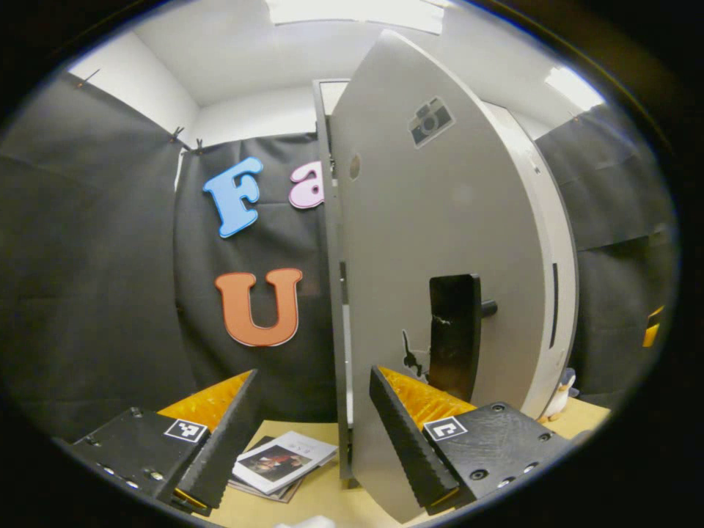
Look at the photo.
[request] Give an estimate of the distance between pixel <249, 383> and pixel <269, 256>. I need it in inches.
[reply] 29.0 in
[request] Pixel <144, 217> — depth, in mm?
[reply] 513 mm
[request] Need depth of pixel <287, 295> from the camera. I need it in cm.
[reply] 79.1 cm
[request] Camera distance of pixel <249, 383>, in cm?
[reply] 10.6 cm
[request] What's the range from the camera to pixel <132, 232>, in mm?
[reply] 465 mm
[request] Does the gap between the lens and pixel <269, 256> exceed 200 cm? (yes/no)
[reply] No
